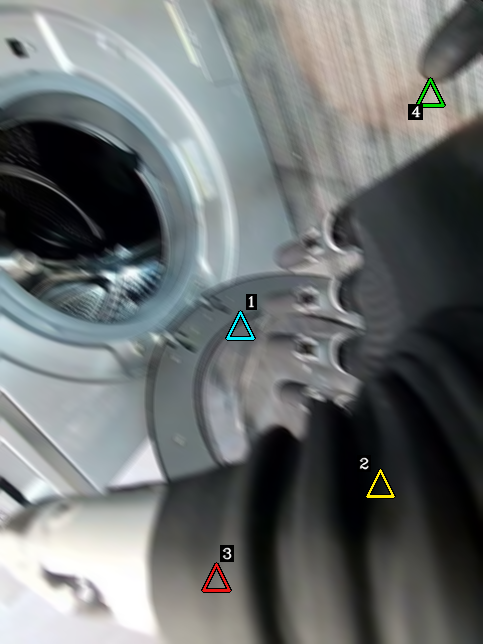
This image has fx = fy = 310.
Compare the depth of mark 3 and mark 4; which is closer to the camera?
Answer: mark 3
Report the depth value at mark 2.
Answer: 5.1 cm
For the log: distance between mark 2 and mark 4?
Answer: 56.4 cm
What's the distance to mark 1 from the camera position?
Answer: 42.4 cm
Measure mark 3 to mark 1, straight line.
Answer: 37.6 cm
